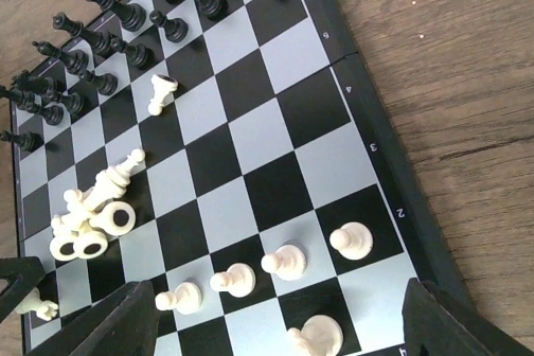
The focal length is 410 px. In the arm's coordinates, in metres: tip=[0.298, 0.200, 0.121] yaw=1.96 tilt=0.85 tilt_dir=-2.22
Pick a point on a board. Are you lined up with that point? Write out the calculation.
Board: at (272, 149)
Spot straight below the gripper: (387, 290)
Gap right in the picture ≈ -0.054 m
Gap up in the picture ≈ 0.068 m
Picture right, in the arm's axes = (cos(yaw), sin(yaw)) = (cos(1.96), sin(1.96)) = (-0.379, 0.925)
Picture up, in the arm's axes = (-sin(yaw), cos(yaw)) = (-0.925, -0.379)
Move = gap right × picture right + gap up × picture up = -0.054 × (-0.379, 0.925) + 0.068 × (-0.925, -0.379) = (-0.042, -0.076) m
Target = tip + move = (0.298, 0.200) + (-0.042, -0.076) = (0.256, 0.124) m
Distance to move = √((-0.042)² + (-0.076)²) = 0.087 m
Lined up (within 0.02 m)? 0.087 ≥ 0.02, so no
